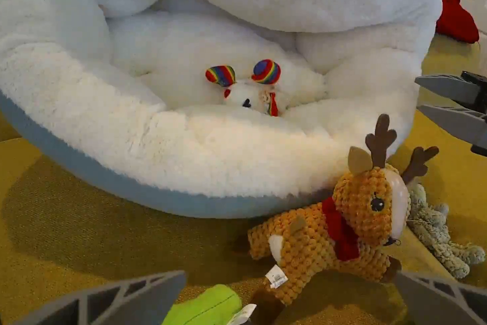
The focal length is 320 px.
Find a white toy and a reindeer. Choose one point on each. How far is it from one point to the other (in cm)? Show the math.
White toy: pixel (256, 95), depth ≈ 36.4 cm
Reindeer: pixel (342, 234), depth ≈ 27.9 cm
Gap across the image ≈ 16.7 cm
Depth gap = 36.4 − 27.9 = 8.5 cm
Straight-line distance = √(gap across the image² + depth gap²) = √(16.7² + 8.5²) = 18.7 cm
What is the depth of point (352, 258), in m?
0.285
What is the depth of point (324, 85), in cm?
45.3
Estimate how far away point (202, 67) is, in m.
0.418
